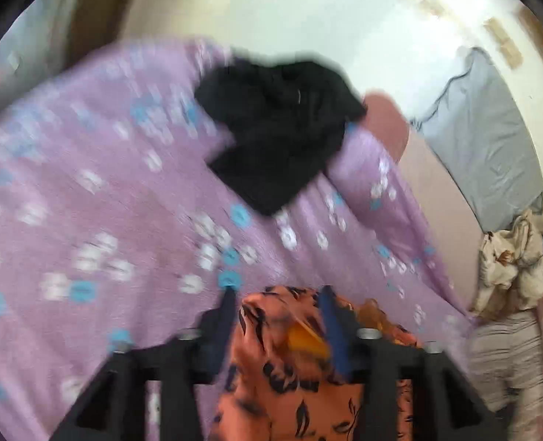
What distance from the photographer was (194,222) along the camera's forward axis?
0.233 m

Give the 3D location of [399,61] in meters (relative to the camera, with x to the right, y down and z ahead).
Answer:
(0.346, -0.445, 0.432)

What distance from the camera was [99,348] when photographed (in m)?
0.119

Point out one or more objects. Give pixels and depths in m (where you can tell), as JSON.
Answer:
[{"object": "orange patterned garment", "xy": [288, 378]}, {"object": "purple floral bedspread", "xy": [93, 219], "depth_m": 0.172}]

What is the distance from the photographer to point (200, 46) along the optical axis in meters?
0.415

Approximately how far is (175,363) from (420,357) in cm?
8.9

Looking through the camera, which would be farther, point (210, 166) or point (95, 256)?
point (210, 166)

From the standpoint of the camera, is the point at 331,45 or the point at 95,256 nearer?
the point at 95,256

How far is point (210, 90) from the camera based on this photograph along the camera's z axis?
276 millimetres

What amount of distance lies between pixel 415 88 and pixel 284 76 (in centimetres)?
39.5

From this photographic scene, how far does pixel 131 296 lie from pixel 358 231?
1.146 ft

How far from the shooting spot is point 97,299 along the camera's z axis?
0.141 metres

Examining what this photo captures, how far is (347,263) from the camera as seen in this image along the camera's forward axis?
0.327 meters

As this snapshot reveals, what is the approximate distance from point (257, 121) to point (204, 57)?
11.48 inches

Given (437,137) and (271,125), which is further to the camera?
(437,137)

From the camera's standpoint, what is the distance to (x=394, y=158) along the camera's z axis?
382 millimetres

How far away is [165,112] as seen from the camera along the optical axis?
0.285 metres

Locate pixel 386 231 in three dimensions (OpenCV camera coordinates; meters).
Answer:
(0.240, 0.021, 0.428)
